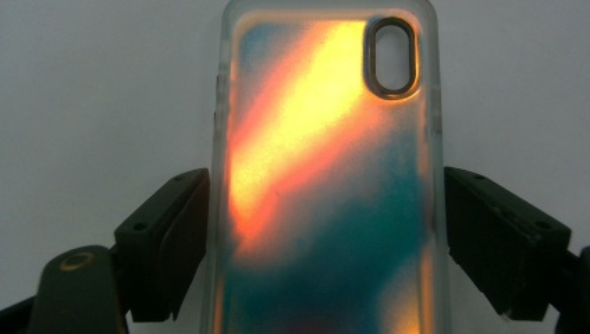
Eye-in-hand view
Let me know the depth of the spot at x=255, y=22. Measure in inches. Approximately 3.7 inches.
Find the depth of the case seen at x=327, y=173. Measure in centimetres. Somewhere near 9.0 centimetres.
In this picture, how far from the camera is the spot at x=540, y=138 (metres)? Roughly 0.110 metres from the viewpoint.
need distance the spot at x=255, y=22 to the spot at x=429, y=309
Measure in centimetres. It comes to 10.0 centimetres.
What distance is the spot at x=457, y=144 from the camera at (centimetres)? 10.9 centimetres.
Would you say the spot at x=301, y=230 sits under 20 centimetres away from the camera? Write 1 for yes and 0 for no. 1
